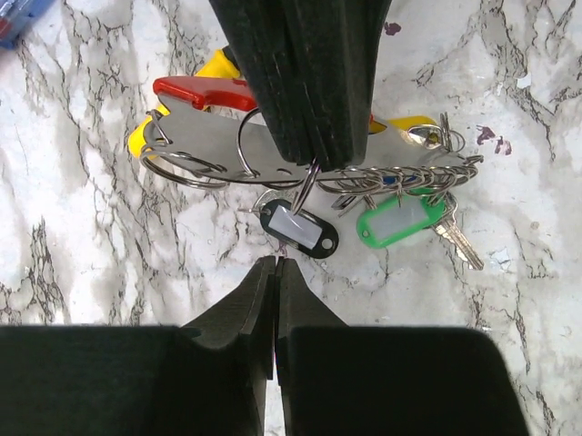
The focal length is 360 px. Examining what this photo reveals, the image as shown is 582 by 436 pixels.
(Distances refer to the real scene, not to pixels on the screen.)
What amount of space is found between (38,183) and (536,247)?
12.35 inches

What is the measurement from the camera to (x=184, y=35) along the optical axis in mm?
224

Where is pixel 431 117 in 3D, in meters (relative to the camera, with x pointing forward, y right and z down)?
(0.196, 0.076, -0.058)

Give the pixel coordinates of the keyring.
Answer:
(195, 160)

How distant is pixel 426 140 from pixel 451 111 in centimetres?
2.7

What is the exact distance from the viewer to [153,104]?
0.228 metres

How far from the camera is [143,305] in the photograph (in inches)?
9.02

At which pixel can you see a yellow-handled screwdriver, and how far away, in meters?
(218, 66), 0.203 meters

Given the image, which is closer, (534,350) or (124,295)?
(534,350)

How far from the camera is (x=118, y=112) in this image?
9.16 inches

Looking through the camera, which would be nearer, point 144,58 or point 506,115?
point 506,115

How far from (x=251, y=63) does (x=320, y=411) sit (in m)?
0.055

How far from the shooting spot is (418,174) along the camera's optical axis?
152 millimetres

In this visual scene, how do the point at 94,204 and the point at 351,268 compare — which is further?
the point at 94,204

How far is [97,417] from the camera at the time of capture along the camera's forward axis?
2.9 centimetres

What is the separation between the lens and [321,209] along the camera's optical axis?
20.7 cm

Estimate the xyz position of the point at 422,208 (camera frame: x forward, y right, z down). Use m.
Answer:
(0.191, 0.069, -0.007)

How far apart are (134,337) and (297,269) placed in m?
0.095

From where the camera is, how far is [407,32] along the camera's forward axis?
0.650ft
